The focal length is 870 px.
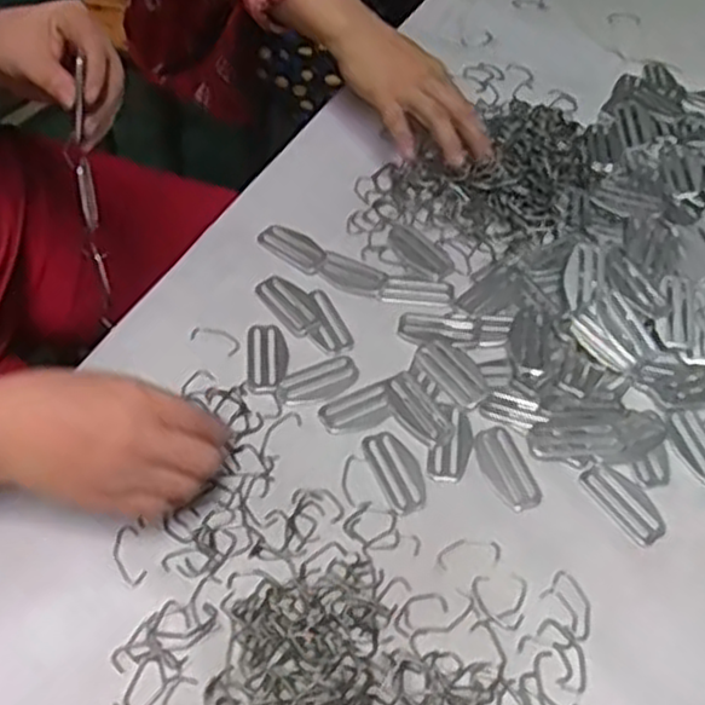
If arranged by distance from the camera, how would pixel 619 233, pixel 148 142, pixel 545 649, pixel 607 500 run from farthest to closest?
pixel 148 142
pixel 619 233
pixel 607 500
pixel 545 649

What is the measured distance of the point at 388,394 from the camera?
1.975 feet

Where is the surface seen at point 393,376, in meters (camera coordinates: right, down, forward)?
(0.029, 0.017, 0.612)

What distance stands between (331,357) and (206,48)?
23.52 inches

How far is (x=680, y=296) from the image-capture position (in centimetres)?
65.6

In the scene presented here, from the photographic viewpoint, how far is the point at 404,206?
72.4 cm

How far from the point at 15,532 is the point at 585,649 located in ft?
1.12

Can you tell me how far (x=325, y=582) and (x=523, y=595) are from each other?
117 millimetres

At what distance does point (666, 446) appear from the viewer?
59.3 centimetres

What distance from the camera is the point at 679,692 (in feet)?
1.61

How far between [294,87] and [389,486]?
0.66 meters

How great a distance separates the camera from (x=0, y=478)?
47.1 cm

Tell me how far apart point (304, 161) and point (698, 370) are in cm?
35.9

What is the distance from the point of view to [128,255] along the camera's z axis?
0.86 metres

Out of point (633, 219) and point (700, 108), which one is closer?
point (633, 219)

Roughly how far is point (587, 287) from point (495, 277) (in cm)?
7.0

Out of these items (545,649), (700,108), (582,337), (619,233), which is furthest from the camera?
(700,108)

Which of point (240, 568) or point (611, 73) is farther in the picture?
point (611, 73)

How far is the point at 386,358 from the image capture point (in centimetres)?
62.0

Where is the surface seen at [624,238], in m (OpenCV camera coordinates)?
(0.214, -0.089, 0.694)

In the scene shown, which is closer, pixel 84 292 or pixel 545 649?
pixel 545 649

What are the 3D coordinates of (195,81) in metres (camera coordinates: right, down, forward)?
(-0.200, -0.345, 1.102)

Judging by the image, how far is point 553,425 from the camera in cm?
59.3
